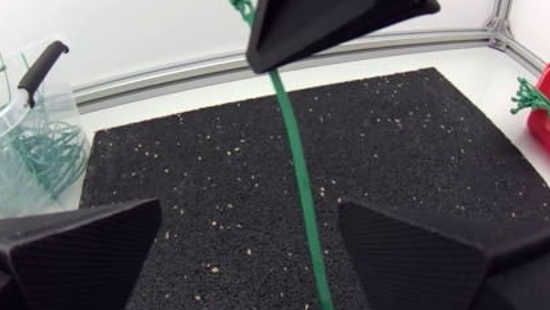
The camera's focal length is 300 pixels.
Distance from camera to point [129, 273]: does it exceed 6 centimeters? -> yes
Compute the depth of point [493, 137] in camera coordinates. -> Looking through the camera, point [493, 137] is about 37.0 centimeters away.
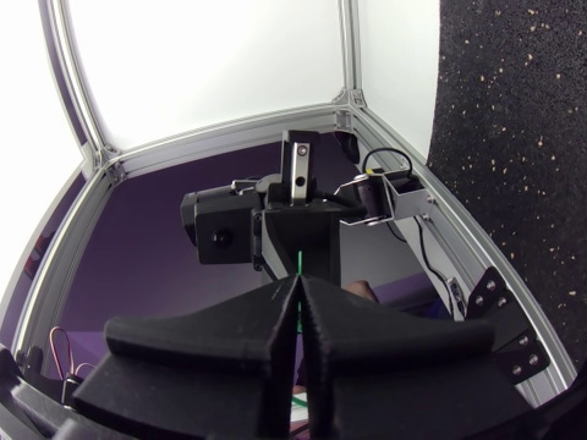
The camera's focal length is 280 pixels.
Distance from camera to point [143, 198]: does it exceed 150 centimeters? -> yes
Compute the depth of point [268, 230] in camera coordinates. -> Looking through the camera, point [268, 230] is about 16.2 centimeters away.
